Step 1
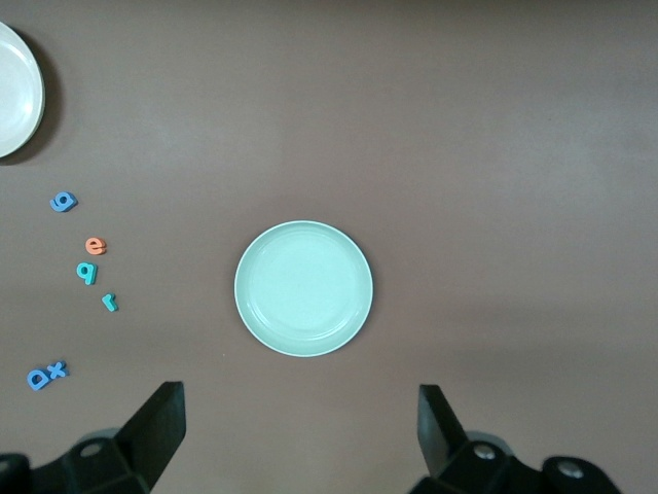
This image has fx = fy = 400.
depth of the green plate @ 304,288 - 59 cm.
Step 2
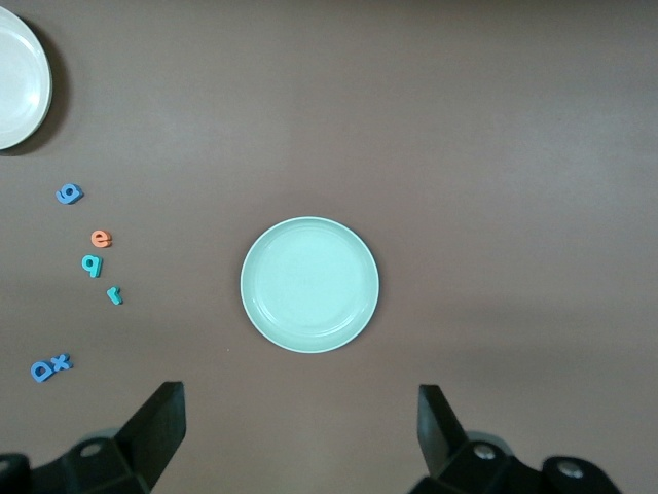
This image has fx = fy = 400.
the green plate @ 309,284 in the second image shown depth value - 59 cm.
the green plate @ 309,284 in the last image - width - 20 cm.
